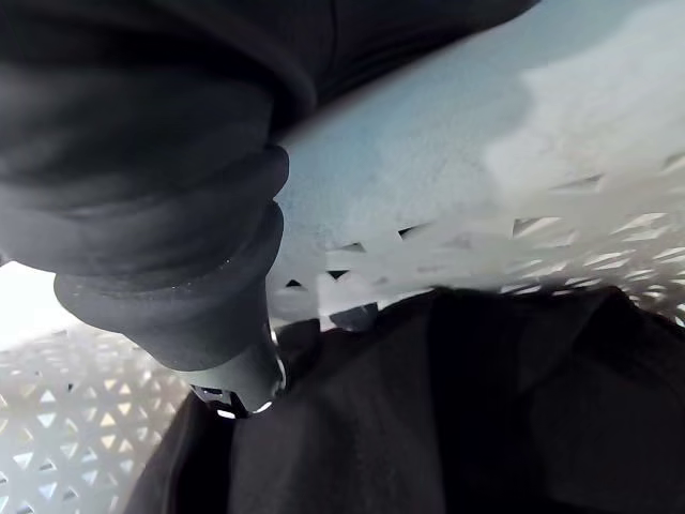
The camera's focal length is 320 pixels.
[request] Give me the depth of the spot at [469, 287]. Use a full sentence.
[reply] The spot at [469, 287] is at a depth of 12.3 cm.
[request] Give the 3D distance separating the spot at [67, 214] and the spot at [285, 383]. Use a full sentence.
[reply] The straight-line distance between the spot at [67, 214] and the spot at [285, 383] is 8.1 cm.
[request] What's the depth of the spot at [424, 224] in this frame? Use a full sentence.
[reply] The spot at [424, 224] appears at a camera distance of 8.1 cm.
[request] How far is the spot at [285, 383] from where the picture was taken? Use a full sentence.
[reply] The spot at [285, 383] has a depth from the camera of 10.7 cm.
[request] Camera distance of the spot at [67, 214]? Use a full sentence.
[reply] From the viewpoint of this photo, the spot at [67, 214] is 4.3 cm away.
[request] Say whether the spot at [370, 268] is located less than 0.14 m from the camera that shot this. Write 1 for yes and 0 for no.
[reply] 1
